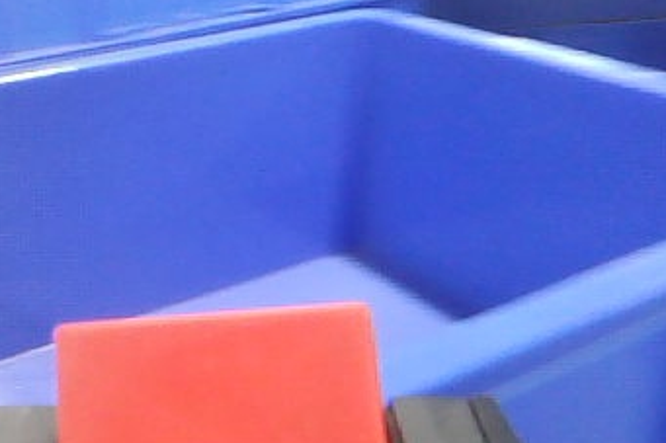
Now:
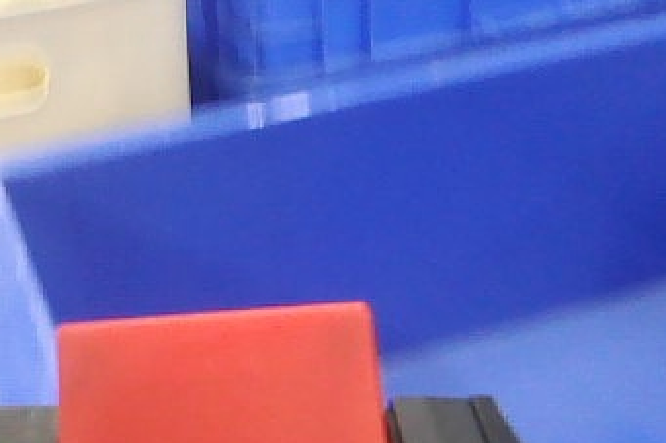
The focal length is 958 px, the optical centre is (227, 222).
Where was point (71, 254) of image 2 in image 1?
out of view
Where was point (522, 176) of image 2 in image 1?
[147, 165]
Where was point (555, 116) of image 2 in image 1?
[170, 109]
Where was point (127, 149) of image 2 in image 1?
out of view
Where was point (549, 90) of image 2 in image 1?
[162, 86]
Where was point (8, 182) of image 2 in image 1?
out of view
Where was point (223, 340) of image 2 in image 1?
moved
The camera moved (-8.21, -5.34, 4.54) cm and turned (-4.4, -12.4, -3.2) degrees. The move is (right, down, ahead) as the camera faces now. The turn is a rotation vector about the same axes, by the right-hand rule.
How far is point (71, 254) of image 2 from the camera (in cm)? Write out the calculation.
Same point in image 1: out of view, so can't triangulate
Depth by eye ~ 45.7 cm
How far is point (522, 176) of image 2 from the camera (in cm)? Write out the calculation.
Same point in image 1: (147, 165)
Lens distortion: small
With the camera's turn undone = (147, 165) rotated by (4.4, 12.4, 3.2) degrees = (361, 91)
Shift in x = 361 - 522 = -161 px
Pixels from centre = 361 - 227 = 134 px
Depth = (focal length * move right - pixels from centre * move ahead) / shift = (958 * (-8.21) - 134 * 4.54) / (-161) = (-7865.18 - 608.36) / (-161) = -8473.54 / (-161) = 52.6 cm
